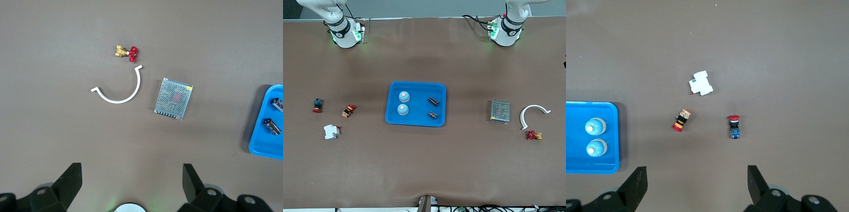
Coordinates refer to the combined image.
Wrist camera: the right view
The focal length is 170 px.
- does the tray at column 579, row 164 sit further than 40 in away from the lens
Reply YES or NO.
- NO
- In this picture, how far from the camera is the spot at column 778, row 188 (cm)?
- 63.9 cm.
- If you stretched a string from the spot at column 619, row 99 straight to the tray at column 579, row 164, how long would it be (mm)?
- Straight line: 295 mm.
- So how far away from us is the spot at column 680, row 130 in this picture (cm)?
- I'd say 59.6 cm.
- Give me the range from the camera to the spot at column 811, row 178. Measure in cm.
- Its depth is about 63.3 cm.
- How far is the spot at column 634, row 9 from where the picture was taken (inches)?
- The depth is 23.2 in.
